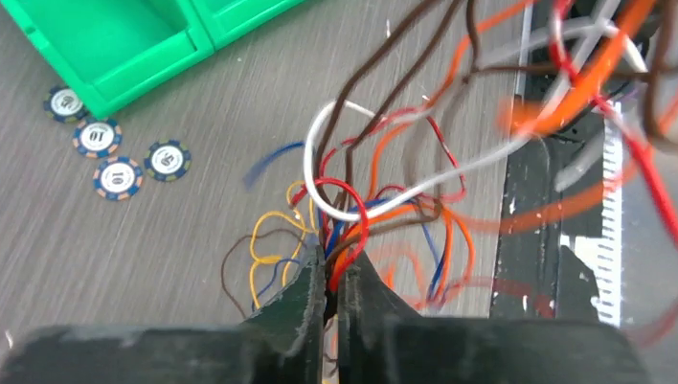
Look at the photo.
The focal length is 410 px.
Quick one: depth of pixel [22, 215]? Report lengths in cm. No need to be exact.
34 cm
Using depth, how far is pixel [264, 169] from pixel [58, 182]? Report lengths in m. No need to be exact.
0.18 m
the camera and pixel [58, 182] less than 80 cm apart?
Yes
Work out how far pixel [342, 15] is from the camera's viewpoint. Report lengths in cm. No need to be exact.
46 cm
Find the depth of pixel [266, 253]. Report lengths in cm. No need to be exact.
36 cm
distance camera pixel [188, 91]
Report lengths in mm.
403 mm
